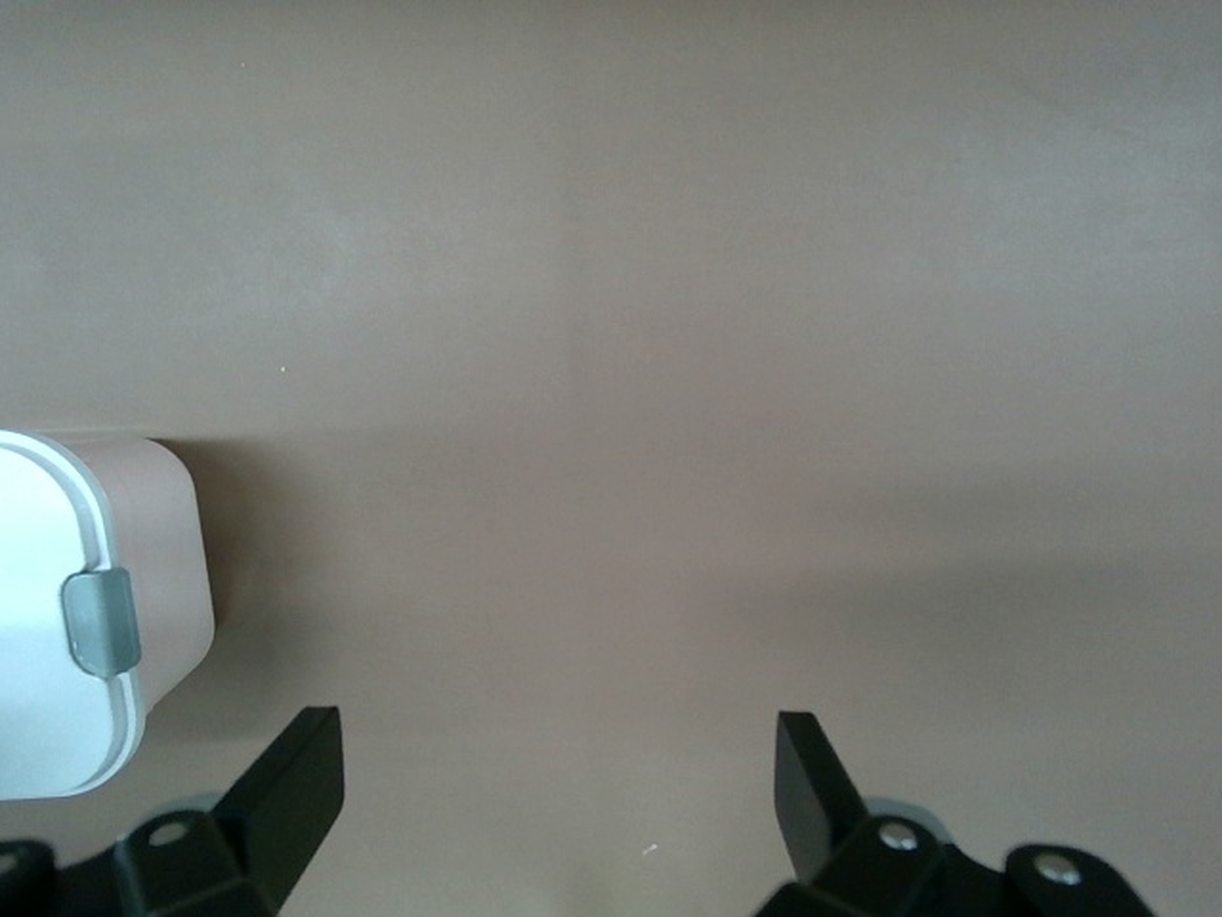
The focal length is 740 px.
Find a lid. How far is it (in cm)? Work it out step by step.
Position in the image: (69, 639)
Endpoints: (71, 455), (71, 793)
Size in pixels = 793 − 455 = 338 px
Real size ≈ 21.2 cm
Distance = focal length × real size / size in pixels = 740 × 21.2 / 338 = 46.4 cm
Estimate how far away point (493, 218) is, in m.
0.540
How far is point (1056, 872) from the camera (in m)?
0.097
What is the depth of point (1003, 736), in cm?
59.0
